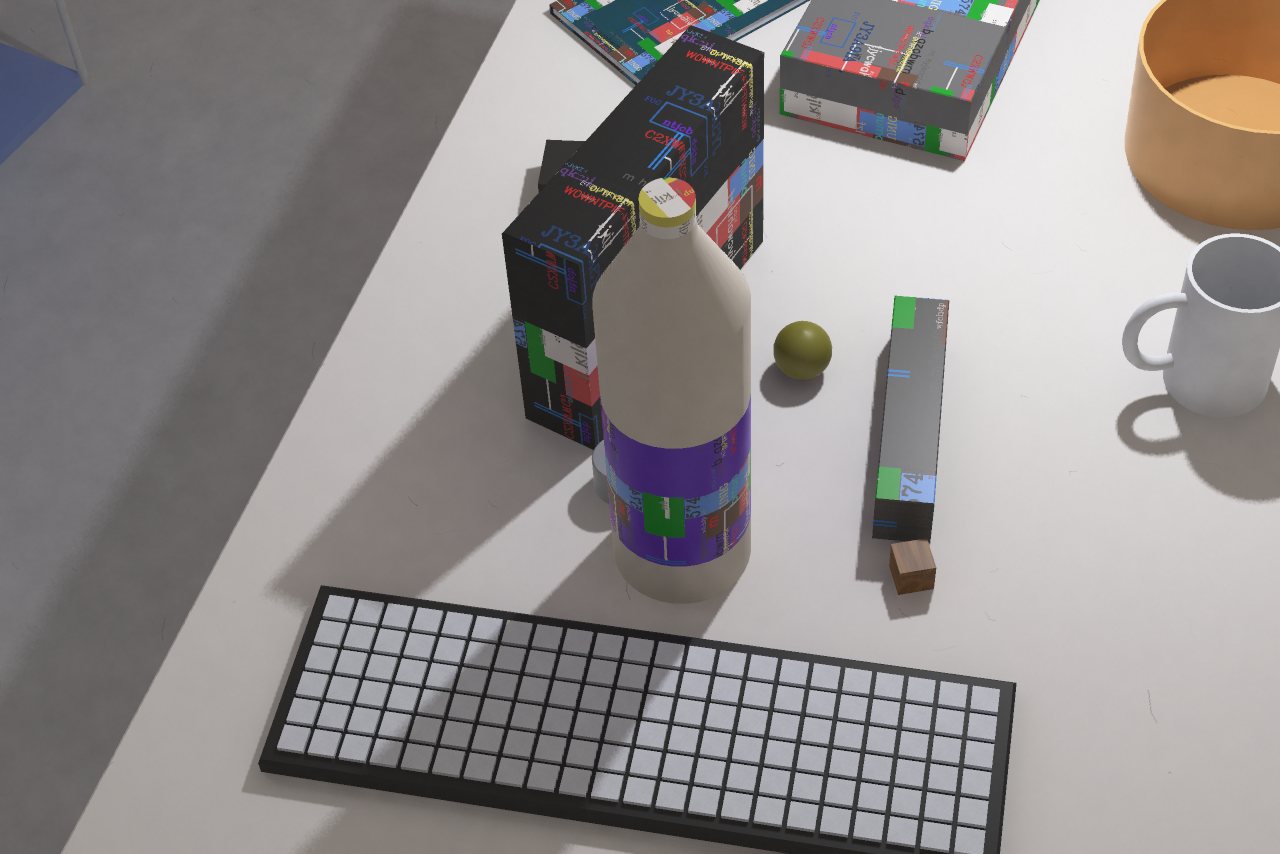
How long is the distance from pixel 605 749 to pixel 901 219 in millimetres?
493

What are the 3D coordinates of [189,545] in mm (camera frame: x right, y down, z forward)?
(-483, 127, 2259)

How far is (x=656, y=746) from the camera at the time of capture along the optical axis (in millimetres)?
1234

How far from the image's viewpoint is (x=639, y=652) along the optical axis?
1.276 metres

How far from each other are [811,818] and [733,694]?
94 mm

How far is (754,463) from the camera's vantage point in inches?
54.60

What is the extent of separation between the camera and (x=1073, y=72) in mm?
1616

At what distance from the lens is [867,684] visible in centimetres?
125.5

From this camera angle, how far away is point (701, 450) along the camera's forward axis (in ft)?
3.948

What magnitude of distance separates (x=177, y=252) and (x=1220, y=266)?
1.497m

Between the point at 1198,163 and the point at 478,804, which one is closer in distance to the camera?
the point at 478,804

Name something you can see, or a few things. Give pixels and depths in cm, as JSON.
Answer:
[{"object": "bottle", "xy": [675, 402], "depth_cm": 116.7}, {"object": "box", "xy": [911, 420], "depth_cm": 135.0}]

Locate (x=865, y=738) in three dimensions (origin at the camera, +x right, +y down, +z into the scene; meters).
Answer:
(0.132, 0.183, 1.235)

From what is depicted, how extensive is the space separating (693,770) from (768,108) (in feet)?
1.923

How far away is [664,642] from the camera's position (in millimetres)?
1280

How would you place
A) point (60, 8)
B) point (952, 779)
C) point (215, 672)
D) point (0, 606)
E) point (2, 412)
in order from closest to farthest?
point (952, 779) → point (215, 672) → point (0, 606) → point (2, 412) → point (60, 8)

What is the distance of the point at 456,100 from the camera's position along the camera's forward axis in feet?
8.837

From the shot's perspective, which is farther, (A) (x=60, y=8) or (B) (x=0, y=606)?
(A) (x=60, y=8)
